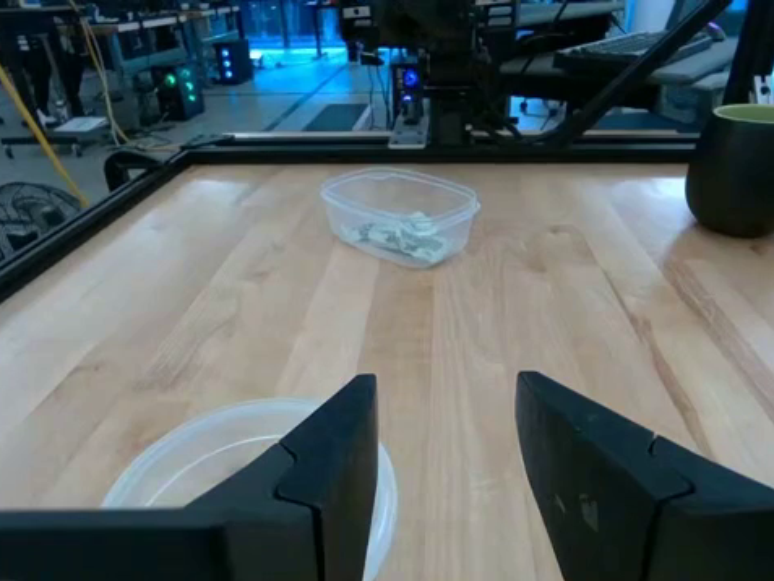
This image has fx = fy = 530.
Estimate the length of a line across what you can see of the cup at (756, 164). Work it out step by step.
Actual size ≈ 12.4 cm
Opposite edges: (747, 236), (764, 105)
Size in the image = √((764 − 747)² + (236 − 105)²) = 132 px
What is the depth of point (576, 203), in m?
0.569
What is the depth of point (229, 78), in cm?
582.8
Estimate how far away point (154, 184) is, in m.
0.645
